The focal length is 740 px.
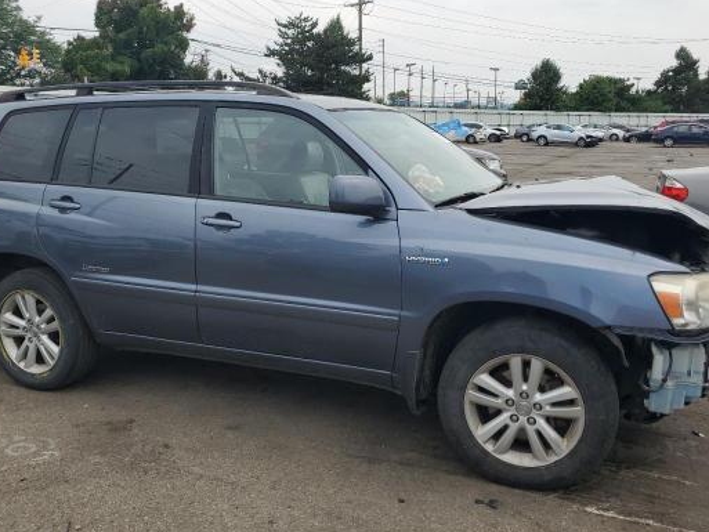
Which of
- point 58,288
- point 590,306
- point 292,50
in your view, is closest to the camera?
point 590,306

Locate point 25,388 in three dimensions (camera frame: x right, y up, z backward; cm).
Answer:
(-205, -77, -456)

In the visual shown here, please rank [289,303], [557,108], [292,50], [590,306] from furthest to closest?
1. [557,108]
2. [292,50]
3. [289,303]
4. [590,306]

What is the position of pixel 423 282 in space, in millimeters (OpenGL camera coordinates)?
(315, -76, -3404)

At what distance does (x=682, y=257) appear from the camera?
357 cm

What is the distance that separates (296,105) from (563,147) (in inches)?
1930

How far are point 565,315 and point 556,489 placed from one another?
0.79m

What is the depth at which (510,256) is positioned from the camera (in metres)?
3.26

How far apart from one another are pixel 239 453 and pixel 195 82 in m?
2.10

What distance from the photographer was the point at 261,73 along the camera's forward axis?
53.7m

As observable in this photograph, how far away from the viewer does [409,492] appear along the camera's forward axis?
10.9 feet

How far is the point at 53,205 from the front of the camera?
4310 millimetres

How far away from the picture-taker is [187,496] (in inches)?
128

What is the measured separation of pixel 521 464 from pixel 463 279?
2.86 ft

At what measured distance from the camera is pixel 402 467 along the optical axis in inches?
141

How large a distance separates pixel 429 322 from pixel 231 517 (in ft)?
4.00

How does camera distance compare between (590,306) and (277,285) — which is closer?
(590,306)

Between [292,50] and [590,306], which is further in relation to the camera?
[292,50]

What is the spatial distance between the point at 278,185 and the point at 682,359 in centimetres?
206

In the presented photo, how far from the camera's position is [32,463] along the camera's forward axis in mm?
3548

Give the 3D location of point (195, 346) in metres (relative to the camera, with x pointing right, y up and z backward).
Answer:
(-0.88, -0.44, -4.07)

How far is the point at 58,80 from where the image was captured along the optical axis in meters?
62.8
